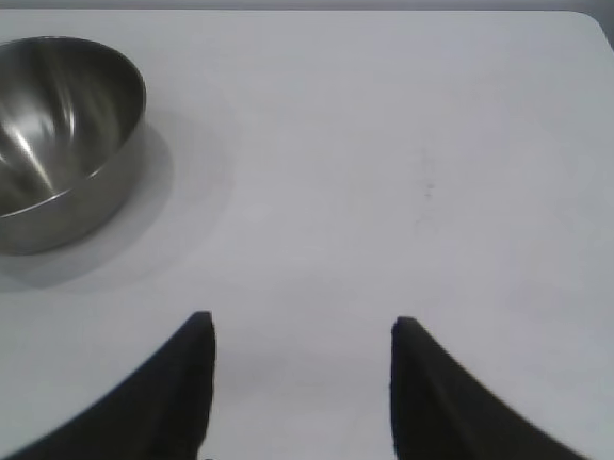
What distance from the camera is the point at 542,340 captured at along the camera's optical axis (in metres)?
0.37

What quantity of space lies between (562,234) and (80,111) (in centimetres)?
43.1

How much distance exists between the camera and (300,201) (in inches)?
18.13

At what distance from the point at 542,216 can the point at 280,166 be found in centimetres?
22.1

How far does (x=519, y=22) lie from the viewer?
61.7cm

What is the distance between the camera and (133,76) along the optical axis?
45.5 cm

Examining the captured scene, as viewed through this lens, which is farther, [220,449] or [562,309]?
[562,309]

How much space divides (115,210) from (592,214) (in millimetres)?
387

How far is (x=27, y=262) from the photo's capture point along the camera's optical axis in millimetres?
436

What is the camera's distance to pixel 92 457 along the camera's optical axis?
0.07m

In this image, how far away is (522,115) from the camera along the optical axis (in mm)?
513

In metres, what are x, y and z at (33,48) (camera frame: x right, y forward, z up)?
(-0.246, 0.493, 0.164)

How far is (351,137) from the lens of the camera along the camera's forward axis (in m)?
0.51

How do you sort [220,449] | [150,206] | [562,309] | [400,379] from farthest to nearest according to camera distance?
[150,206] > [562,309] > [220,449] > [400,379]

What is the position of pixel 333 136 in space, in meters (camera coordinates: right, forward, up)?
(0.025, 0.512, 0.088)

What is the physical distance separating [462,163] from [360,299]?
6.57 inches

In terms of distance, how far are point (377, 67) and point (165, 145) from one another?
23.7cm

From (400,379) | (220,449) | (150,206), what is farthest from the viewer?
(150,206)

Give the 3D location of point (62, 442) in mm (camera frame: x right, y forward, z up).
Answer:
(-31, 72, -27)

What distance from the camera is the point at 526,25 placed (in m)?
0.61

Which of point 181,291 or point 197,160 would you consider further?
point 197,160

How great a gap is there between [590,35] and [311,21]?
310 mm
